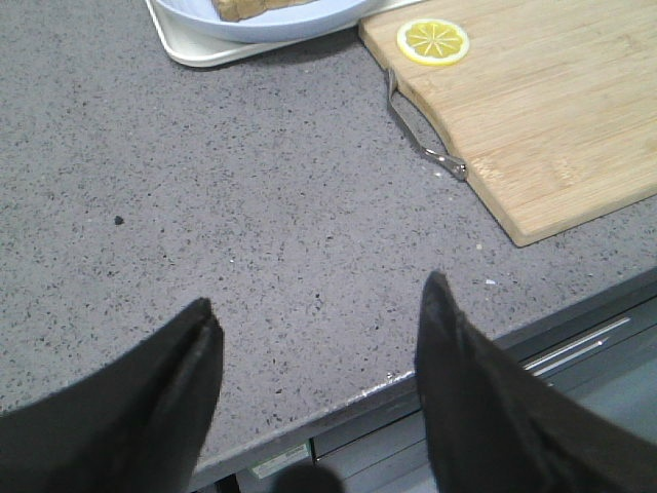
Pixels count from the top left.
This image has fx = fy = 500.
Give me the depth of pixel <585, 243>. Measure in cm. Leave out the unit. 31.9
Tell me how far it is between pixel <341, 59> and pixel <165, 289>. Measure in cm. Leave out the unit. 24.1
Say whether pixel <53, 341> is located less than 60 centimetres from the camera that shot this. Yes
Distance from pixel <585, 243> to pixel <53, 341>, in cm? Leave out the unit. 32.3
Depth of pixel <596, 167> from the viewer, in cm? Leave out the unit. 33.4
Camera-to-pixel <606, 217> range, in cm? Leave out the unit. 33.0
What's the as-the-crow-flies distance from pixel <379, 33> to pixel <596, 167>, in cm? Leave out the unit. 19.8
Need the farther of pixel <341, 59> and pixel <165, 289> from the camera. pixel <341, 59>
